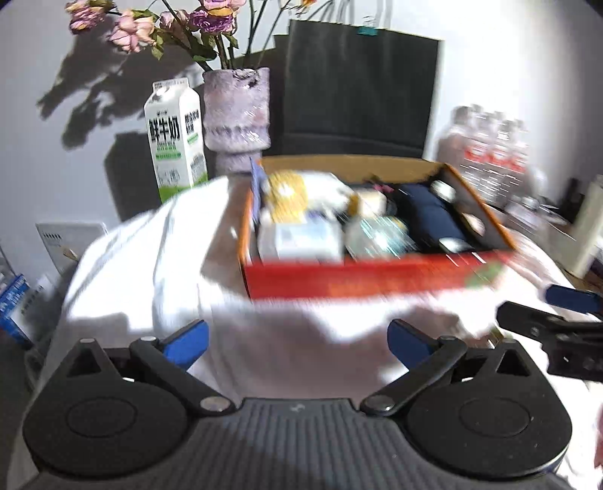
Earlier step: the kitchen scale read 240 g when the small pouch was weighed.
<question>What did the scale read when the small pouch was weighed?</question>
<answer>The scale read 240 g.</answer>
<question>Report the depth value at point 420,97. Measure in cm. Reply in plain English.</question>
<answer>Looking through the camera, point 420,97 is about 37.7 cm away.</answer>
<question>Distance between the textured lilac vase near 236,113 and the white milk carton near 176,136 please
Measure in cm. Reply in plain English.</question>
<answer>As the crow flies, the textured lilac vase near 236,113 to the white milk carton near 176,136 is 10.3 cm.</answer>
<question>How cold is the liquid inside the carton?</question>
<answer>I can't tell the liquid's temperature from a photo.</answer>
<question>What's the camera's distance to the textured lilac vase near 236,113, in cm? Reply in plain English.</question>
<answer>The textured lilac vase near 236,113 appears at a camera distance of 41.0 cm.</answer>
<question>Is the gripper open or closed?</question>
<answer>The gripper is open, with its two fingers spread well apart.</answer>
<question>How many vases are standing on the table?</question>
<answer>Just one.</answer>
